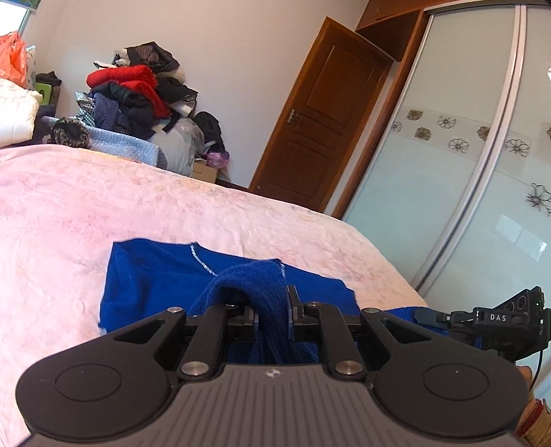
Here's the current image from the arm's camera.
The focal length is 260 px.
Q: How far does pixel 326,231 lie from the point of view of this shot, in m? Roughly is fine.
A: 0.85
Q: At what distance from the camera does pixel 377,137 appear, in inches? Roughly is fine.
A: 60
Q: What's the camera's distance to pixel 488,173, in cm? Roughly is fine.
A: 80
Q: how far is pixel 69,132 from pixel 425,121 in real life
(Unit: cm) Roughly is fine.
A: 160
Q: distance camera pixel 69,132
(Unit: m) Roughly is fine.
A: 0.61
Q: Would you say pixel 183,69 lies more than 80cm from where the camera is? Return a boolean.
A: true
